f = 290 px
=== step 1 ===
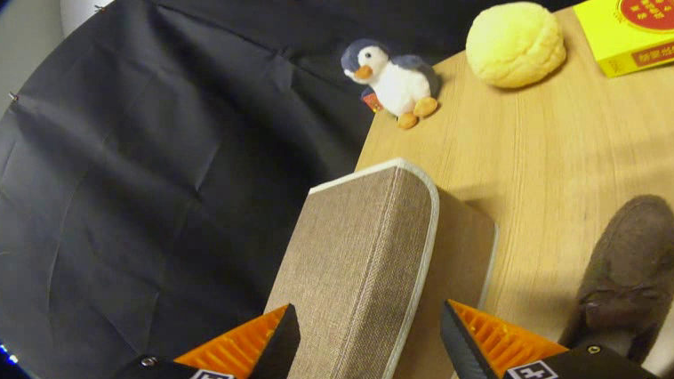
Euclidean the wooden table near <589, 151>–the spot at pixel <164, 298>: 42.4 in
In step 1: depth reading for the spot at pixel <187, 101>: 35.3 in
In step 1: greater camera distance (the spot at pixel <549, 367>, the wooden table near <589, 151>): the wooden table near <589, 151>
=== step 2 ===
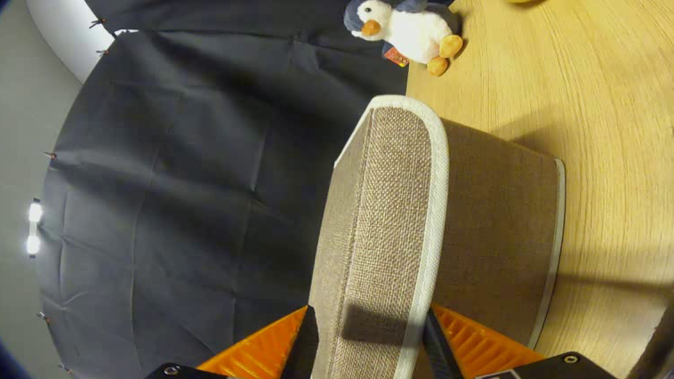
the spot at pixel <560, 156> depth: 8.9 in
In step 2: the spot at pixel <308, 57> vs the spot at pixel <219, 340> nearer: the spot at pixel <219, 340>
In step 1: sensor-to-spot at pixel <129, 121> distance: 31.8 in
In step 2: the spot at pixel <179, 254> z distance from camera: 34.1 in
